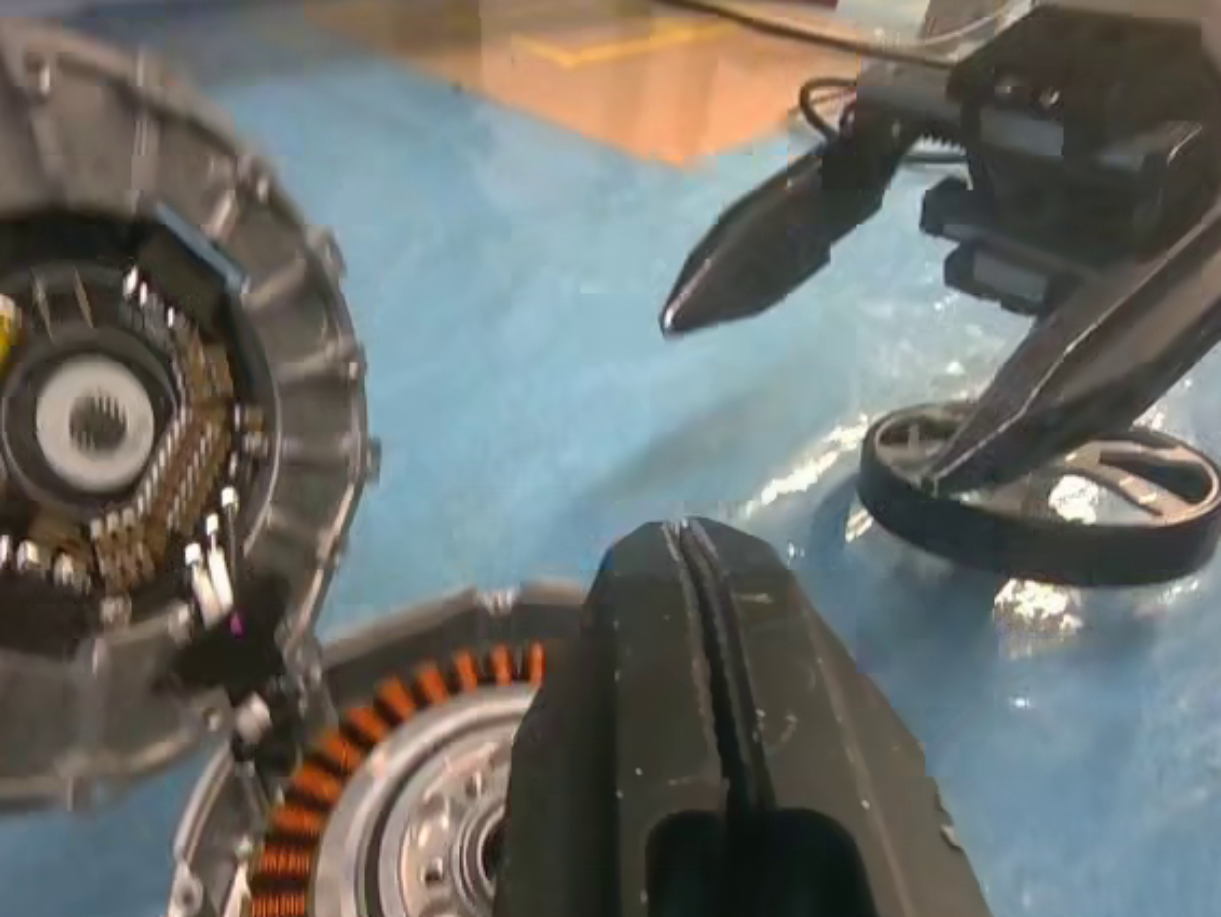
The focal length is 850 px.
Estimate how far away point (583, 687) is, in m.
0.07
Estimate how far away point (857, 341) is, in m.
0.30
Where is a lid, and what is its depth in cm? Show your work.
Position in the image: (132, 454)
Endpoints: (132, 59), (132, 775)
Size in the image = 775 − 59 = 716 px
True size ≈ 8.8 cm
Depth = focal length × true size ÷ size in the image = 850 × 8.8 ÷ 716 = 10.4 cm
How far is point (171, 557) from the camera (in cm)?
11.5
